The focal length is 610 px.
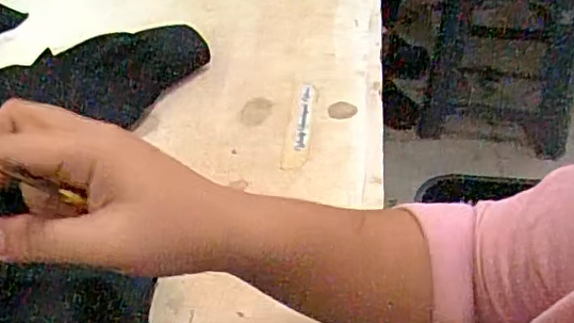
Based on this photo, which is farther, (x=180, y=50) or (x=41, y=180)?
(x=180, y=50)

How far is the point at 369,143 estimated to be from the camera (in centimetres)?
53.8

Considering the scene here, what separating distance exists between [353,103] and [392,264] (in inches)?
10.24

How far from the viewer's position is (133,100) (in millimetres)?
598

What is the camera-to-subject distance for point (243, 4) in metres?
0.700

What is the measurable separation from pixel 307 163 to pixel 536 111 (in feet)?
4.072

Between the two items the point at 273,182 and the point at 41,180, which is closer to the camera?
the point at 41,180

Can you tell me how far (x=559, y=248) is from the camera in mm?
293

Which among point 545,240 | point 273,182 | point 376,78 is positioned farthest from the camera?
point 376,78

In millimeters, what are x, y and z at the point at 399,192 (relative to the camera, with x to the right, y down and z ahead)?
(288, 79, 1557)

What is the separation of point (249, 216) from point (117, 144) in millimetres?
73

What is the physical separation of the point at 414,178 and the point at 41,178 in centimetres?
137.8

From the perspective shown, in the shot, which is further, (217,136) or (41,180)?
(217,136)

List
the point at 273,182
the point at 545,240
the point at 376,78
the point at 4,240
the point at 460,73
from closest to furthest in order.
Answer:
1. the point at 4,240
2. the point at 545,240
3. the point at 273,182
4. the point at 376,78
5. the point at 460,73

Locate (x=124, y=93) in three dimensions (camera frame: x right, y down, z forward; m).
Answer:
(-0.159, -0.066, 0.595)

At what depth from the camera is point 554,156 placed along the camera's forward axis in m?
1.600

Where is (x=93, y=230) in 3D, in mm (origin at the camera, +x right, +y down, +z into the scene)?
(-80, 29, 250)

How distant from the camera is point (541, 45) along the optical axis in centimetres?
157.4

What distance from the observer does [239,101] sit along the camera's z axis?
1.941ft

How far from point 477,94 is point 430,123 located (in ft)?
0.472

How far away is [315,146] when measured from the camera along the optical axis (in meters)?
0.545

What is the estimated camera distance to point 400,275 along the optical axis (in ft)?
1.115

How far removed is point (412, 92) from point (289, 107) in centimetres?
105.7
